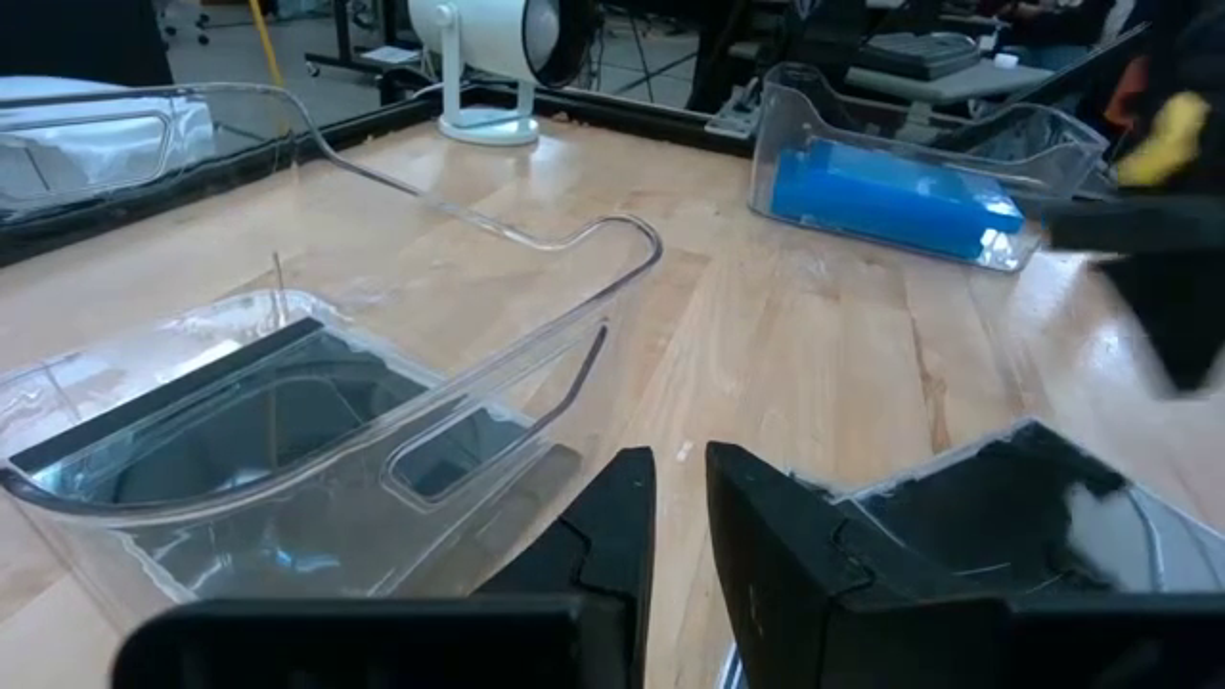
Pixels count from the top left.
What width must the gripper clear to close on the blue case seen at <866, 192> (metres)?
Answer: 0.069 m wide.
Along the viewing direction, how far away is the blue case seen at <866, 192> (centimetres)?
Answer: Somewhere near 52.2 cm.
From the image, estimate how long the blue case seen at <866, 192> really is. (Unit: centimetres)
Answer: That's around 20.0 cm.
